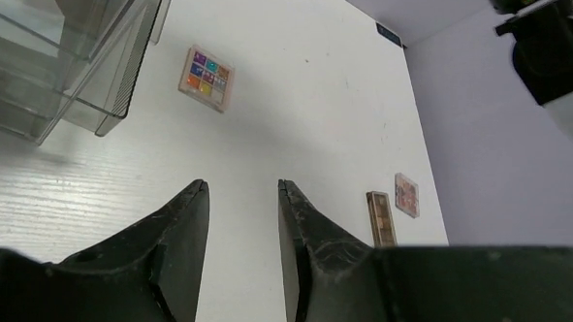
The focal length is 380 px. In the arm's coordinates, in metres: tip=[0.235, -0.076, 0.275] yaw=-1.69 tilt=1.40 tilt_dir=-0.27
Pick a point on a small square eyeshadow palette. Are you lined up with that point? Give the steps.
Small square eyeshadow palette: pixel (206, 80)
Spot straight below the gripper: (53, 266)
Error right in the image ~ 0.131 m
Error up in the image ~ 0.250 m
Image right, in the arm's axes = (cos(yaw), sin(yaw)) = (cos(-1.69), sin(-1.69)) = (-0.119, -0.993)
Image up, in the arm's axes = (-sin(yaw), cos(yaw)) = (0.993, -0.119)
Move = error right * image right + error up * image up = 0.131 * (-0.119, -0.993) + 0.250 * (0.993, -0.119) = (0.233, -0.160) m
New position = tip + move = (0.235, -0.076) + (0.233, -0.160) = (0.468, -0.236) m
Distance to move = sqrt(0.233**2 + (-0.160)**2) = 0.283 m
Lined up (within 0.02 m)? 0.283 >= 0.02, so no
